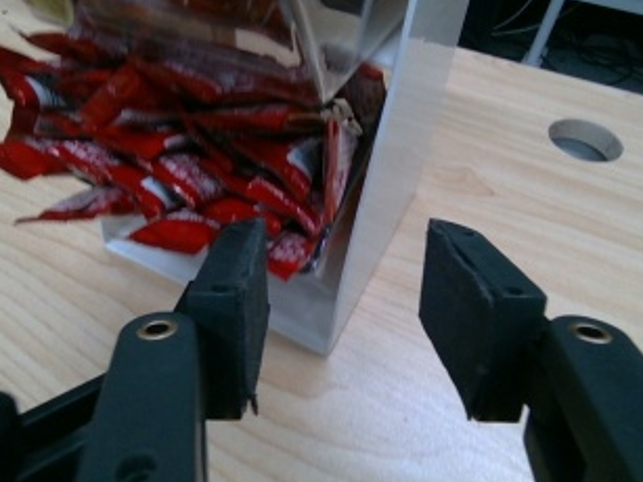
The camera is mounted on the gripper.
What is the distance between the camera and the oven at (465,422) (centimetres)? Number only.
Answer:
Oven not found
Let me know the depth of the spot at pixel (407,89). Use centimetres. Number only.
Answer:
15.1
quick q: the red packets at (181,168) under 10 centimeters from the cam? (Y/N)
Answer:
N
